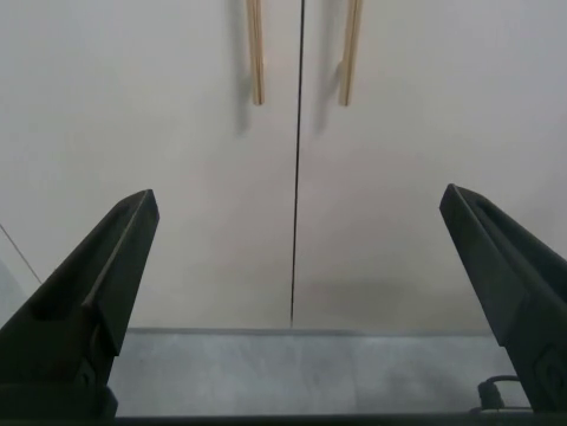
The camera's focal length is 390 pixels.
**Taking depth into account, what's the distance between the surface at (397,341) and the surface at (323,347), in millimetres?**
About 161 mm

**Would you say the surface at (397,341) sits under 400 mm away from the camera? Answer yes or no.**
No

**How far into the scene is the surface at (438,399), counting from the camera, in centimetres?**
About 74.3 cm

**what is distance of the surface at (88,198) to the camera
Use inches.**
About 18.4 in

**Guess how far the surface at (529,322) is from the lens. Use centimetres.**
About 8.6 cm

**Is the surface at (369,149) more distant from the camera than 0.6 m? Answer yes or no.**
No

